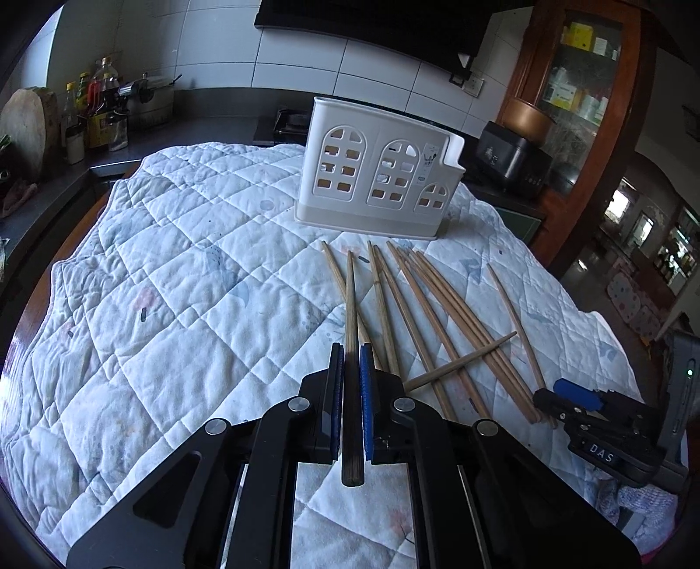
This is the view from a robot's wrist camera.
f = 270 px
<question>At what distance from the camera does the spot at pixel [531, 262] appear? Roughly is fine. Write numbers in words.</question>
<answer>sixteen inches</answer>
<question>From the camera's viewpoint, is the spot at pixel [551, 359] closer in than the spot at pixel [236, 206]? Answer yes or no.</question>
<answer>yes</answer>
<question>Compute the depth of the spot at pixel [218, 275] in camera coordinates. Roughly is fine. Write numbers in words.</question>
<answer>nine inches</answer>
